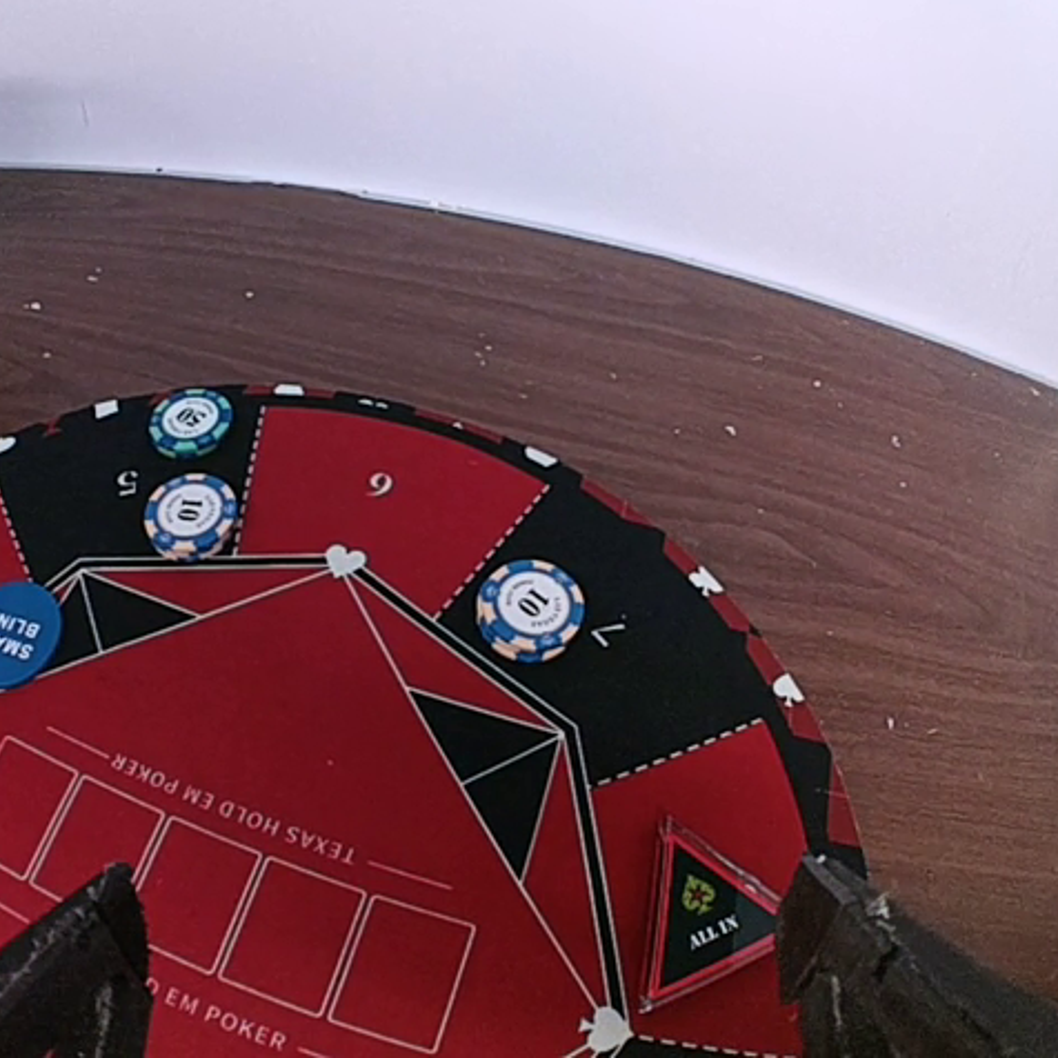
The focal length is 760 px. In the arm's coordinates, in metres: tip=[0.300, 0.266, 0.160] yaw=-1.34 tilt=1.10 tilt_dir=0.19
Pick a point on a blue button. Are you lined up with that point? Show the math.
Blue button: pixel (10, 634)
Where the gripper would land if it went straight down: (435, 990)
Offset right in the image ≈ -0.173 m
Offset up in the image ≈ 0.117 m
Image right, in the arm's axes = (cos(yaw), sin(yaw)) = (cos(-1.34), sin(-1.34)) = (0.229, -0.973)
Image up, in the arm's axes = (-sin(yaw), cos(yaw)) = (0.973, 0.229)
Move = offset right · image right + offset up · image up = -0.173 · (0.229, -0.973) + 0.117 · (0.973, 0.229) = (0.074, 0.195) m
Goal = tip + move = (0.300, 0.266) + (0.074, 0.195) = (0.374, 0.461) m
Length of the move = √(0.074² + 0.195²) = 0.209 m
Lined up (within 0.02 m)? 0.209 ≥ 0.02, so no
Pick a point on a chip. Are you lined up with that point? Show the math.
Chip: pixel (192, 418)
Where the gripper would land if it went straight down: (435, 990)
Offset right in the image ≈ -0.118 m
Offset up in the image ≈ 0.236 m
Image right, in the arm's axes = (cos(yaw), sin(yaw)) = (cos(-1.34), sin(-1.34)) = (0.229, -0.973)
Image up, in the arm's axes = (-sin(yaw), cos(yaw)) = (0.973, 0.229)
Move = offset right · image right + offset up · image up = -0.118 · (0.229, -0.973) + 0.236 · (0.973, 0.229) = (0.203, 0.169) m
Goal = tip + move = (0.300, 0.266) + (0.203, 0.169) = (0.503, 0.435) m
Length of the move = √(0.203² + 0.169²) = 0.264 m
Lined up (within 0.02 m)? 0.264 ≥ 0.02, so no
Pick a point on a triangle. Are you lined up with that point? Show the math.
Triangle: pixel (478, 741)
Where the gripper would land if it went straight down: (435, 990)
Offset right in the image ≈ 0.015 m
Offset up in the image ≈ 0.089 m
Image right, in the arm's axes = (cos(yaw), sin(yaw)) = (cos(-1.34), sin(-1.34)) = (0.229, -0.973)
Image up, in the arm's axes = (-sin(yaw), cos(yaw)) = (0.973, 0.229)
Move = offset right · image right + offset up · image up = 0.015 · (0.229, -0.973) + 0.089 · (0.973, 0.229) = (0.090, 0.006) m
Goal = tip + move = (0.300, 0.266) + (0.090, 0.006) = (0.390, 0.272) m
Length of the move = √(0.090² + 0.006²) = 0.090 m
Lined up (within 0.02 m)? 0.090 ≥ 0.02, so no
